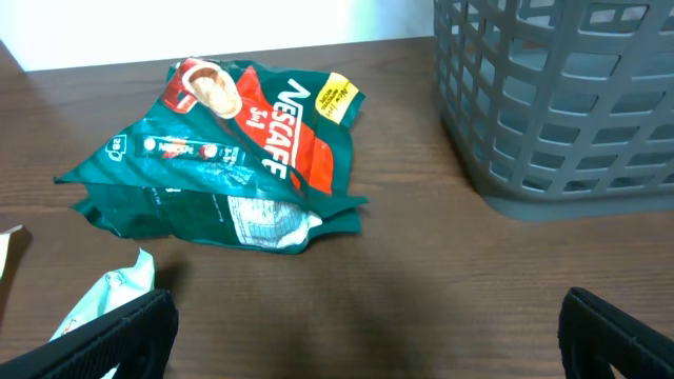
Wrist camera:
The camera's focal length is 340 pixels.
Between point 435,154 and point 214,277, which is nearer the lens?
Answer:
Point 214,277.
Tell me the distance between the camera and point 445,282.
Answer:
25.1 cm.
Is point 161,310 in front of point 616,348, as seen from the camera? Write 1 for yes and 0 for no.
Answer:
0
